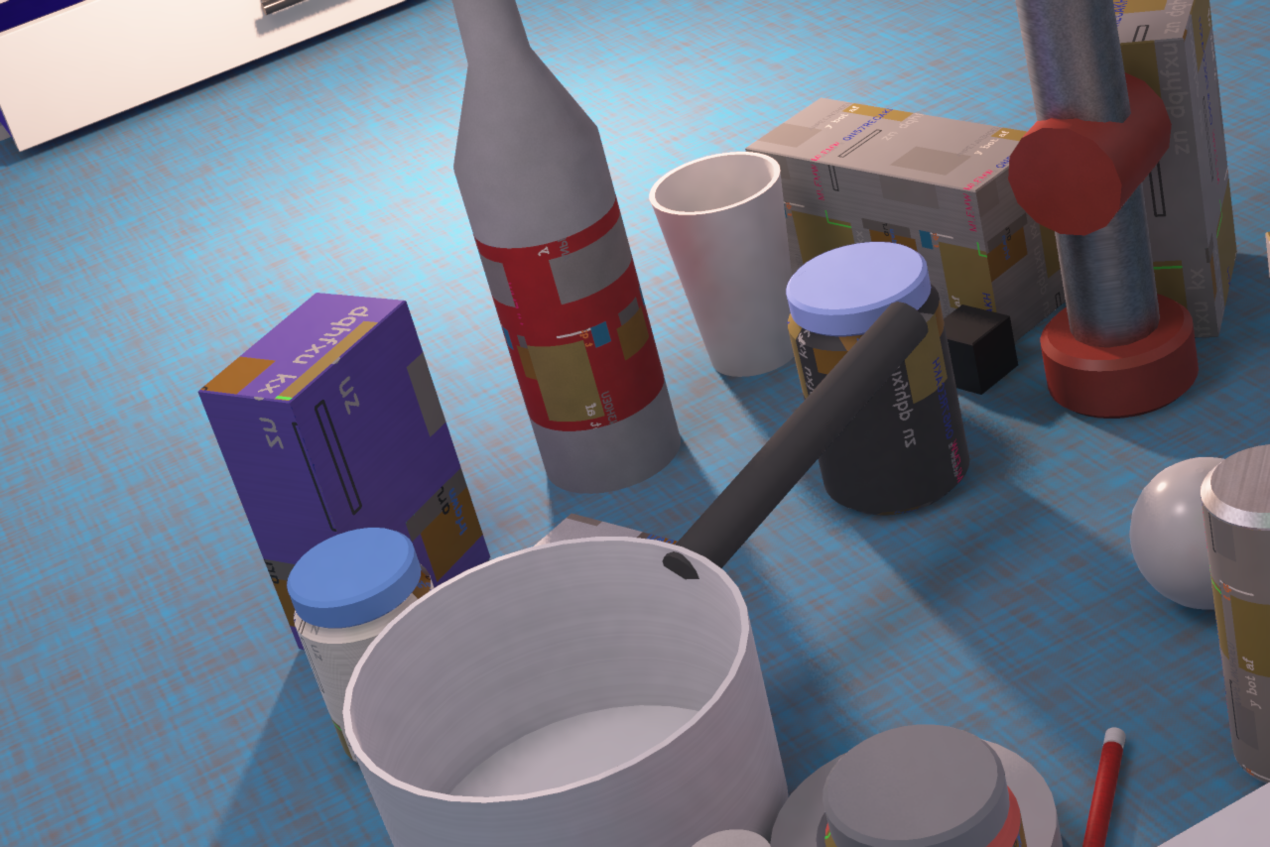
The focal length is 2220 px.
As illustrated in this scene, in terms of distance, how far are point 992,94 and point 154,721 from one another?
0.721 metres

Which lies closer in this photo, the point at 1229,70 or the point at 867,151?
the point at 867,151

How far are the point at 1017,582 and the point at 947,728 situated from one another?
292 mm

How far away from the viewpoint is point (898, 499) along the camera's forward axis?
1.087 metres

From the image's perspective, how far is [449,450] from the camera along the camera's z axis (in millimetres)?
1114

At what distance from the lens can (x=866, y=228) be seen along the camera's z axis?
1232 millimetres

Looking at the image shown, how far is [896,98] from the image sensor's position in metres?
1.523

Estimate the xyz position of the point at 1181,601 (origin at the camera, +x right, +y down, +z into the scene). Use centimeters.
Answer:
(23.7, 7.7, 96.3)

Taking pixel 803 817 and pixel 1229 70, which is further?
pixel 1229 70

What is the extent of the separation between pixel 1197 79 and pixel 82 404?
0.722m

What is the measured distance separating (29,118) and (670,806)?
1.149 meters

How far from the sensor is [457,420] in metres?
1.285

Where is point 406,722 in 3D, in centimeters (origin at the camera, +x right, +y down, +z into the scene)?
(-9.9, 12.9, 95.9)

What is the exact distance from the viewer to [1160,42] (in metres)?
1.086

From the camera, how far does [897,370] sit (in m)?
1.051

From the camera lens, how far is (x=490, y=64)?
107.9 cm

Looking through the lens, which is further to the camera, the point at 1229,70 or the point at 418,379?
the point at 1229,70
